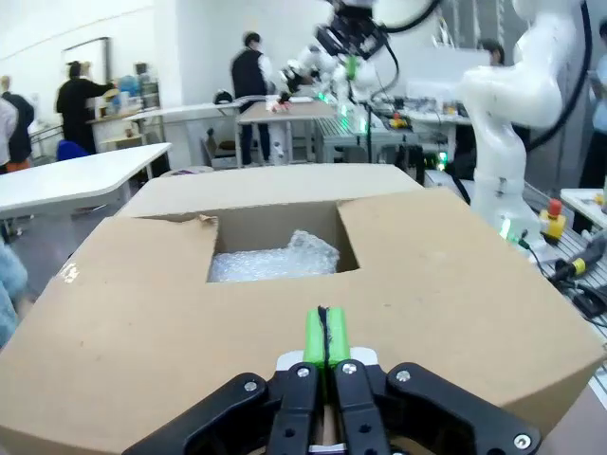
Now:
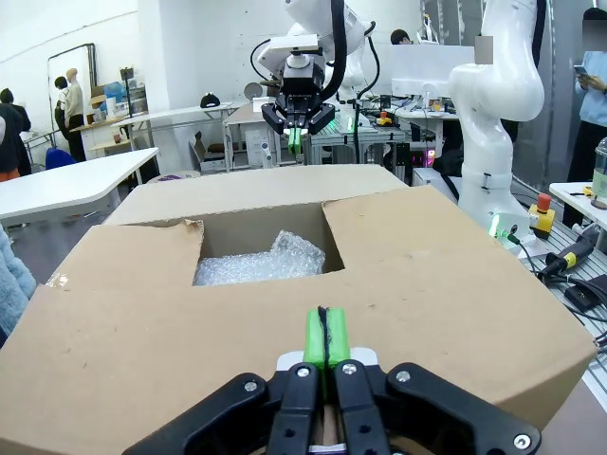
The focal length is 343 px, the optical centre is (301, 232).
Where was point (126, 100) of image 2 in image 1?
[139, 94]
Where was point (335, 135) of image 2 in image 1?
[347, 135]
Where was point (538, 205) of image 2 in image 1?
[549, 210]
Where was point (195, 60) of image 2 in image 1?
[209, 56]
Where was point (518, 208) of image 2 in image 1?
[529, 213]
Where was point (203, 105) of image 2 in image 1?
[216, 102]
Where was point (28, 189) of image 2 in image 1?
[38, 180]
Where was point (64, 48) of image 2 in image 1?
[79, 41]
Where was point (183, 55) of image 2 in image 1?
[197, 51]
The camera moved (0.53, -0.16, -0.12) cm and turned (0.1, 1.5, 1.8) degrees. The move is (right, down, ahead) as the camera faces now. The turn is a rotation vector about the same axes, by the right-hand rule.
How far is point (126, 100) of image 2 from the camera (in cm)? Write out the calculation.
Match in image 1: (139, 94)
Lens distortion: too large to triangulate
Depth ≈ 385.6 cm
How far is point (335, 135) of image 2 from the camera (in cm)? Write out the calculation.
Match in image 1: (347, 135)
Lens distortion: small
Without the rotation = (347, 135) rotated by (-0.1, -1.5, -1.8) degrees = (335, 135)
Disparity in x = 335 − 335 = 0 px, too small to triangulate
Depth ≈ 210.0 cm
